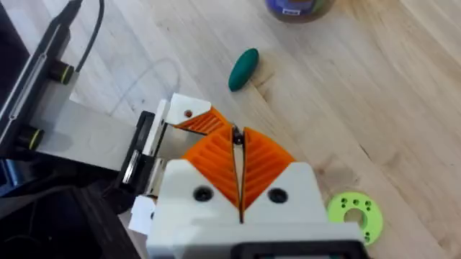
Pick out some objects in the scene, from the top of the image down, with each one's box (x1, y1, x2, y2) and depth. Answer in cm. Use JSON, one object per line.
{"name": "dark green oval object", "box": [228, 48, 259, 92], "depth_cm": 49.3}
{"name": "lime green plastic ring", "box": [328, 192, 383, 245], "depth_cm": 44.0}

